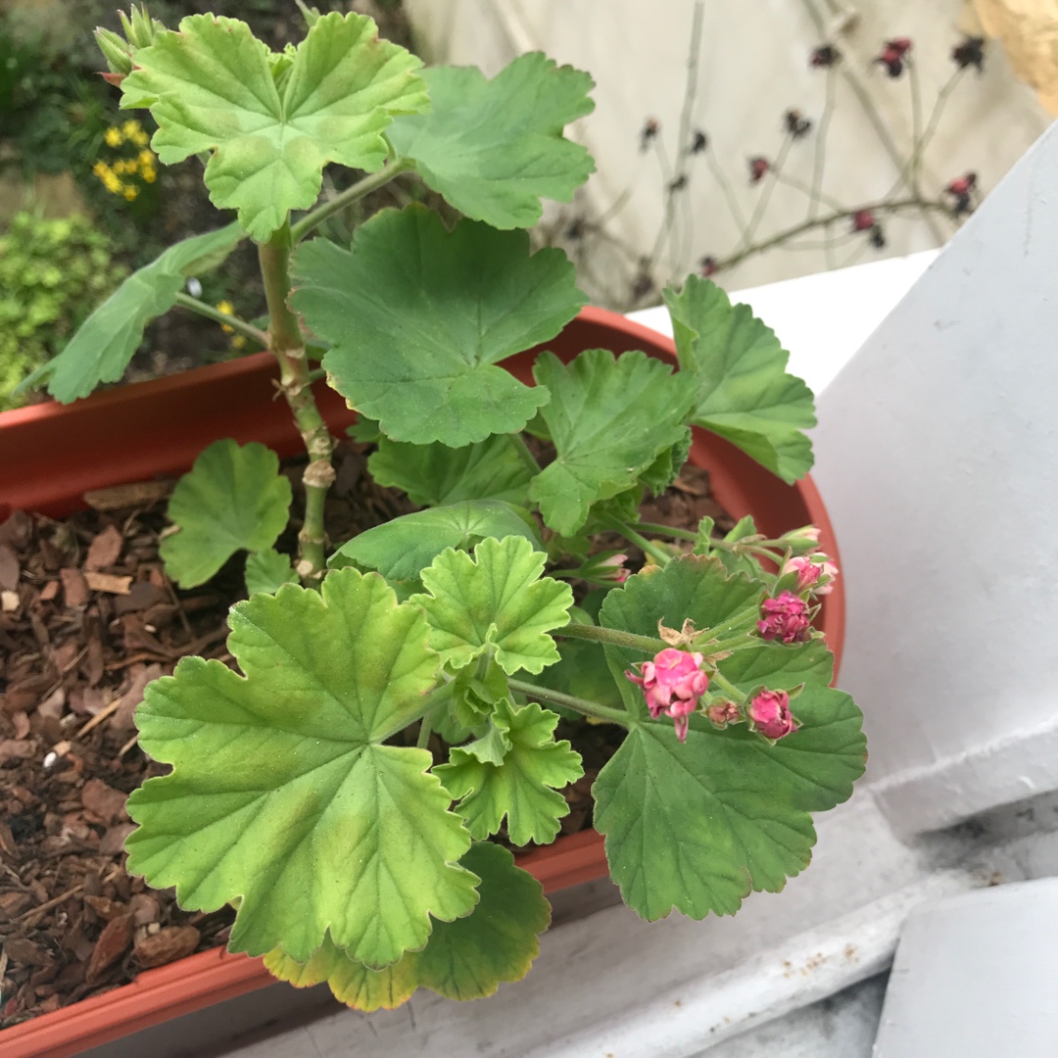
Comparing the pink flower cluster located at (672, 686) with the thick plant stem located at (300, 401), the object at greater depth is the thick plant stem.
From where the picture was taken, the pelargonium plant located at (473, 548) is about 40.6 centimetres away.
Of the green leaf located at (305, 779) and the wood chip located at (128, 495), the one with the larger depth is the wood chip.
